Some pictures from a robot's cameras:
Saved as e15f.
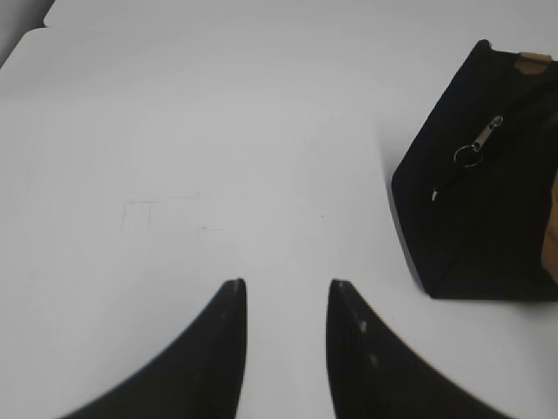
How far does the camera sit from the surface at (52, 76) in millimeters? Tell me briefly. Close to 557 mm.
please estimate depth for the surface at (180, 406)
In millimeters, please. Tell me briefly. Close to 63 mm.
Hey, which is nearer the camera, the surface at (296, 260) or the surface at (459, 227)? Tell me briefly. The closer one is the surface at (459, 227).
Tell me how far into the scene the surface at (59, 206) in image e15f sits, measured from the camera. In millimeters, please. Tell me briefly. Roughly 412 mm from the viewpoint.
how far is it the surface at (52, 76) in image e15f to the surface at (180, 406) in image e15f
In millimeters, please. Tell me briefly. Best guess: 595 mm.
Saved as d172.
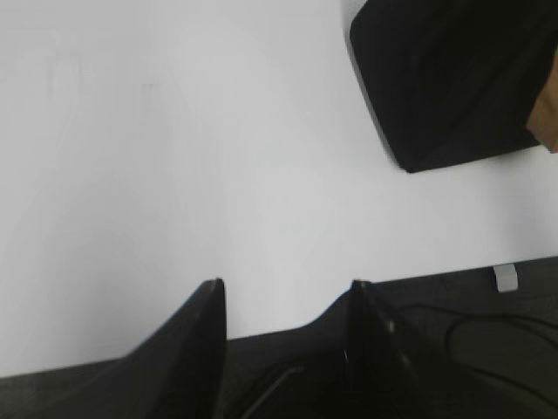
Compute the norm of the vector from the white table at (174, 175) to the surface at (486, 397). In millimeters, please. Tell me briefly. Estimated: 301 mm.
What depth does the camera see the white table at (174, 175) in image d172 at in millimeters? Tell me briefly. Depth: 342 mm.
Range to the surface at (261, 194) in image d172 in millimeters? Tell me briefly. About 344 mm.
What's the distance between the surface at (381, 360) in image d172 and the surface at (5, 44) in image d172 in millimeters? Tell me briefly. Best guess: 407 mm.
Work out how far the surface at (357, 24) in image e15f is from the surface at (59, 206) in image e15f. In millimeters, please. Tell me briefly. About 516 mm, straight-line.
